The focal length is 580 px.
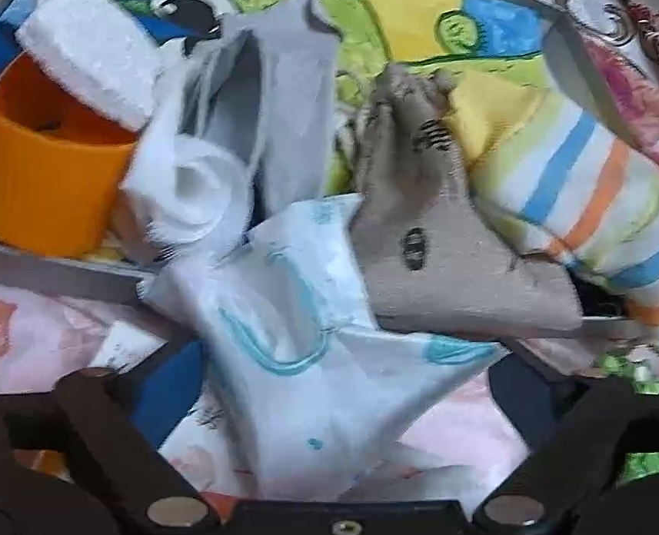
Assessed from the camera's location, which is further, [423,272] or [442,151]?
[442,151]

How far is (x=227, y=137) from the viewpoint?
185mm

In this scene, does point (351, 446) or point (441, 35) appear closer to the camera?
point (351, 446)

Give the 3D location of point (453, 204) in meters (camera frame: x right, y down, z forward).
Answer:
(0.044, -0.022, 0.200)

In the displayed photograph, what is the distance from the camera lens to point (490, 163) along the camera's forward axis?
215 millimetres

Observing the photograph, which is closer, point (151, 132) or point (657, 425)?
point (657, 425)

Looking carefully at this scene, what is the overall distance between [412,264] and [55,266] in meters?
0.117

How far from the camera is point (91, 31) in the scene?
0.564ft

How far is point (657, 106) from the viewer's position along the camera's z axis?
33.8 cm

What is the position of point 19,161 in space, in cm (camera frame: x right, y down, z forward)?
(-9.4, -3.0, 15.3)

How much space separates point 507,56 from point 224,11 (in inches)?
7.64

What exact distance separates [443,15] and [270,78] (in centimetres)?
22.1

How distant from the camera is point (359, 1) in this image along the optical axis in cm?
33.6

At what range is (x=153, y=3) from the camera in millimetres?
283

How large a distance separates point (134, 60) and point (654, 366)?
0.786ft

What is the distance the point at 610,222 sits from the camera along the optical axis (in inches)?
8.51

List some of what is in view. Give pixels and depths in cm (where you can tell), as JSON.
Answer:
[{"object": "beige pouch", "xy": [434, 232], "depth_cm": 19.3}, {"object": "orange cup", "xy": [49, 178], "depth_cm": 15.7}, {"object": "striped sock", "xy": [610, 217], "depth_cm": 21.6}, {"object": "grey sock", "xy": [272, 111]}, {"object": "cartoon towel", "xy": [418, 1], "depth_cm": 35.2}]

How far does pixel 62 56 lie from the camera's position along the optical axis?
0.153 m
